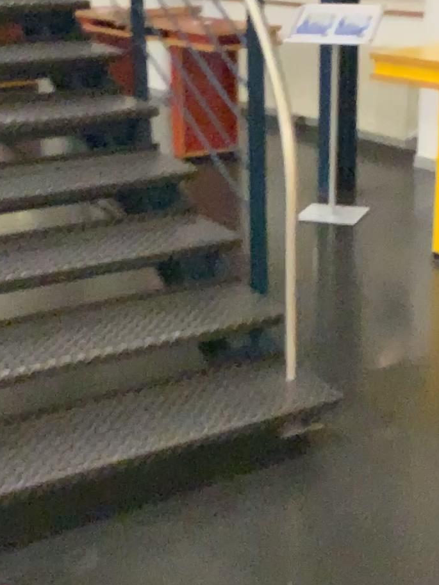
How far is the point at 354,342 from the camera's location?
3.72 meters

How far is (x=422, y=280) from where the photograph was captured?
4407 mm

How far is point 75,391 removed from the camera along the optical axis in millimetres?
3150

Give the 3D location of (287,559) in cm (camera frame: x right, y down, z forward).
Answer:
(16, 64, 249)

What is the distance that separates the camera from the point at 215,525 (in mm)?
2639

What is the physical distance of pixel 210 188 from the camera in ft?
11.8

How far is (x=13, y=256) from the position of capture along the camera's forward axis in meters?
3.21

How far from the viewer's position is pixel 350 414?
10.5 ft

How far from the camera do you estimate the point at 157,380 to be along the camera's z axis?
3207mm

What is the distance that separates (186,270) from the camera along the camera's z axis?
364 centimetres
